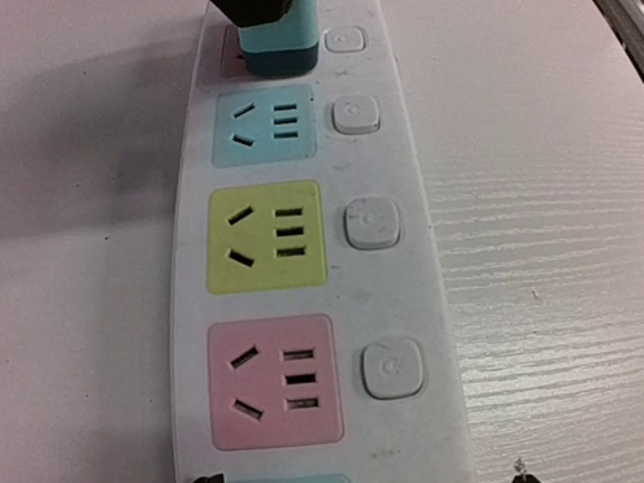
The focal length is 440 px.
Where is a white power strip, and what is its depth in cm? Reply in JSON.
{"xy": [317, 378], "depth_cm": 10.9}
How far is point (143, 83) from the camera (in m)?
0.180
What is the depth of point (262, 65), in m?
0.142
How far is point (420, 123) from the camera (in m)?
0.179
